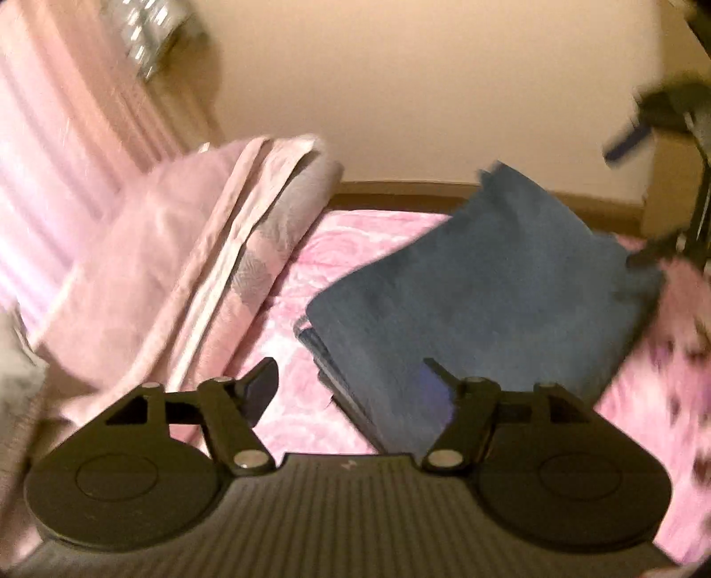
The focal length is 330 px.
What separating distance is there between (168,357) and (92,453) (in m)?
0.297

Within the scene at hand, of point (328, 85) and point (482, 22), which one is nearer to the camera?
point (482, 22)

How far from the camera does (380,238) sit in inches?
19.65

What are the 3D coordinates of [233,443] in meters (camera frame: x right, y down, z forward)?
(-0.027, 0.034, 0.067)

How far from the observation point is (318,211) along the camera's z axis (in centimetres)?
50.8

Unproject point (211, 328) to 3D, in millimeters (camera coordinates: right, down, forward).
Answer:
(-159, 41, 347)

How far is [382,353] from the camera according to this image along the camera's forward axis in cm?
25.8

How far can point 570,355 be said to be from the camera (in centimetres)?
21.6

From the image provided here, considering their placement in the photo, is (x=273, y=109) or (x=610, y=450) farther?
(x=273, y=109)

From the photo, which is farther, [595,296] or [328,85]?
[328,85]

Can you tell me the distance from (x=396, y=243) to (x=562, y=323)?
289 mm

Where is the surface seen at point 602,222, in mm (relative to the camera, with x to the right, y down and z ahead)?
(1073, -300, 1108)

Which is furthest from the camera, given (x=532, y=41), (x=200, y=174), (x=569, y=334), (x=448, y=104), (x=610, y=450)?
(x=448, y=104)

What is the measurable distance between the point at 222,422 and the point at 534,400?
8.5 centimetres

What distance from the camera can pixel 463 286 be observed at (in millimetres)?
284

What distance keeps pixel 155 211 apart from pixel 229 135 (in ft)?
4.420

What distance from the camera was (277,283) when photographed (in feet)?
1.657

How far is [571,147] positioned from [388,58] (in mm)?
773

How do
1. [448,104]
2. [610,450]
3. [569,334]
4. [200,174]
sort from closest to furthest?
[610,450], [569,334], [200,174], [448,104]

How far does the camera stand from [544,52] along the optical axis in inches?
28.69

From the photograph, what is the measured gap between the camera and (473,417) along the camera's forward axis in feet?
0.251

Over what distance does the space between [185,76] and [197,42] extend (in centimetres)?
22.0

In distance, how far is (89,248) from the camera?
0.485 meters
